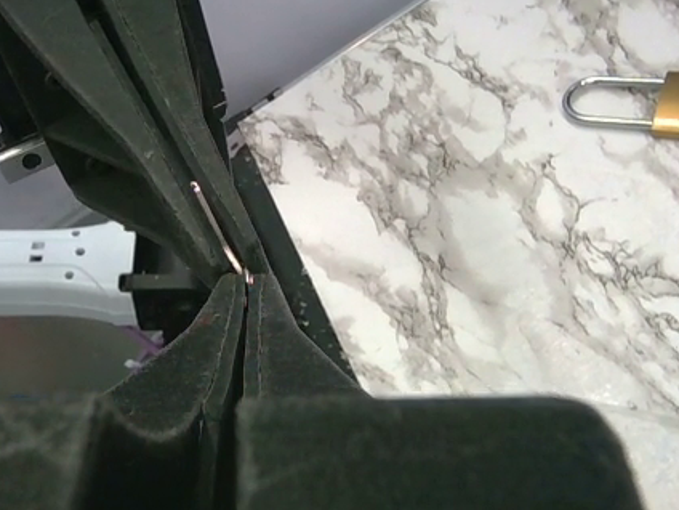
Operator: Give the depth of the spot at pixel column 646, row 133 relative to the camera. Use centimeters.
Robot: Close to 49.6 centimeters.
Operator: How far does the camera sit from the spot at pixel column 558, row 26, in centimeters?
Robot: Around 57.7 centimeters.
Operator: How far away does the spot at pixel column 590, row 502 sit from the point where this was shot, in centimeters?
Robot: Estimated at 3.4 centimeters.
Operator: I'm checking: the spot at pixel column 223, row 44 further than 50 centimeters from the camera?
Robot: yep
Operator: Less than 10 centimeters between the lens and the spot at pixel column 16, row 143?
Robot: nope
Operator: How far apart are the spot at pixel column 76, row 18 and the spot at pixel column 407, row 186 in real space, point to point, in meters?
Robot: That's roughly 0.433 meters.
